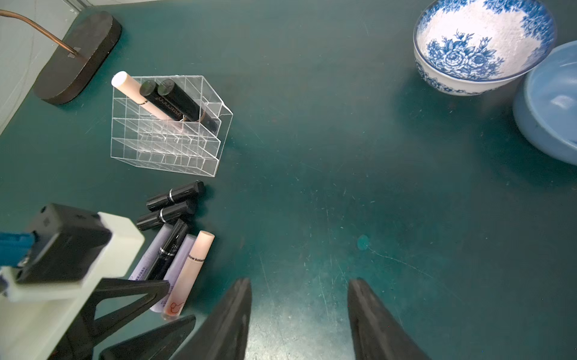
1. If the image is split into two equal columns numbered 0 and 1 from the right, which holds the blue-flowered bowl @ column 480, row 47, column 1 or column 0?
column 0
2. For the shortest reach from an image edge to the blue-flowered bowl @ column 480, row 47, should the arm enter from the left or right edge?
right
3. Swinging the camera right or left: which one points it more at the pink tube @ column 134, row 94?
left
4. Should someone push the pink tube @ column 134, row 94 leftward, as the camera sees it, to bring it within the gripper's reach?
no
